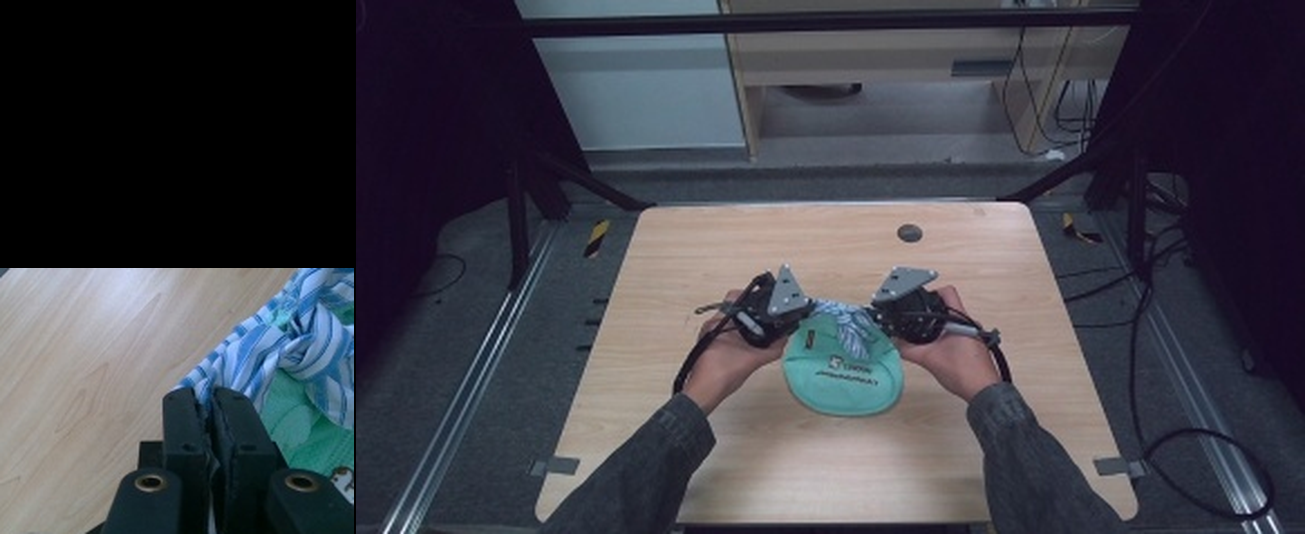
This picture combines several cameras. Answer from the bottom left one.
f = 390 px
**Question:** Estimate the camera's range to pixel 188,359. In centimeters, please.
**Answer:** About 26.6 cm

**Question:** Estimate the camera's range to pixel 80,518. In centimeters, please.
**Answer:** About 22.9 cm

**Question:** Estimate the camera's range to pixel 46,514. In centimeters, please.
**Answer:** About 23.7 cm

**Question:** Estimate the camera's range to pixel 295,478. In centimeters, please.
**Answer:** About 7.2 cm

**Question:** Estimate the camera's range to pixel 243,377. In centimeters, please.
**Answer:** About 9.9 cm

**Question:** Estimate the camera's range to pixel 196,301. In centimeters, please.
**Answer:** About 29.1 cm

